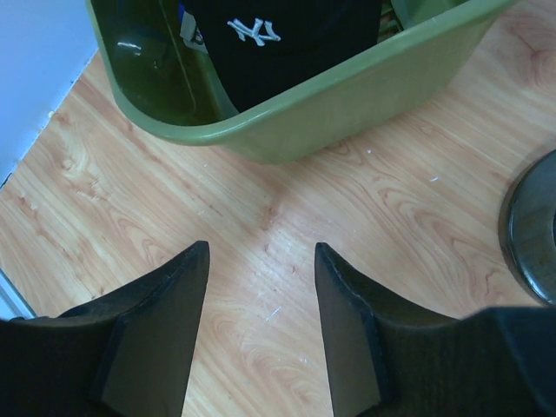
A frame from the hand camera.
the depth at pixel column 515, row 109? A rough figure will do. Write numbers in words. Thirty centimetres.
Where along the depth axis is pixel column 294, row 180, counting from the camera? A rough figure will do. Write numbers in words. Thirty-five centimetres.
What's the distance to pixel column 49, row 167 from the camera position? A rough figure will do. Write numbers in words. Forty-four centimetres.
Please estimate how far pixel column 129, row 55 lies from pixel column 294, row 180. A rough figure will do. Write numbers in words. Eighteen centimetres.
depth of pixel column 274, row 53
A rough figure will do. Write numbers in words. Twenty-five centimetres.
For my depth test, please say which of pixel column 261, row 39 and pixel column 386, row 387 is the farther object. Pixel column 261, row 39.
